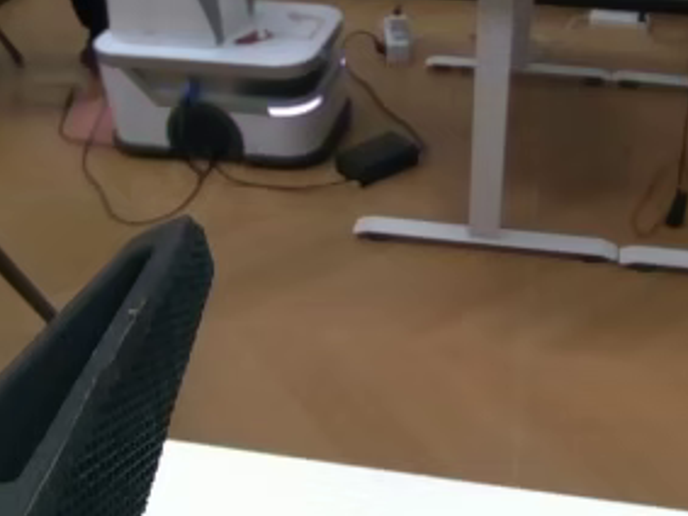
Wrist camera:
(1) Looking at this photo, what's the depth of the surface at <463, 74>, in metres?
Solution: 2.532
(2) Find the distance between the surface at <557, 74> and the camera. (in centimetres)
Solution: 248.9
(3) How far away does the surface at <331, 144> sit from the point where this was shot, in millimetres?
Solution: 2177
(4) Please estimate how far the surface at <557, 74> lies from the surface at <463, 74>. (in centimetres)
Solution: 30.5
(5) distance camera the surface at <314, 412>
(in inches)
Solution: 55.5
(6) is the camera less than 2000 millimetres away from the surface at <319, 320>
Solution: Yes.
